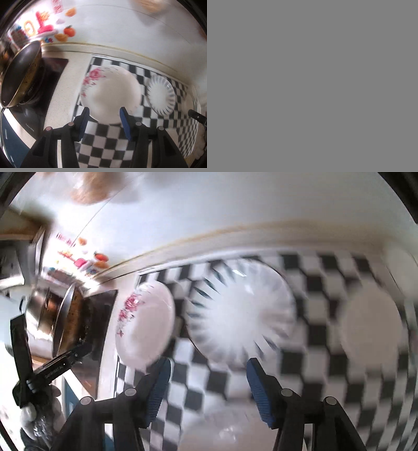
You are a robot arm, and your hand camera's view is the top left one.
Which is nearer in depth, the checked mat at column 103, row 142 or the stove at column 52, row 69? checked mat
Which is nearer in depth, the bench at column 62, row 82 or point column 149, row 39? point column 149, row 39
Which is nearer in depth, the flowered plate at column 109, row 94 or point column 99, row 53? flowered plate at column 109, row 94
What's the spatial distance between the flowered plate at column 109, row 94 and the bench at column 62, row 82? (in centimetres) 22.6
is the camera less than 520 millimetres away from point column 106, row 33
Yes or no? Yes
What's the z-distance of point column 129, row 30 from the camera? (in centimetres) 23.0
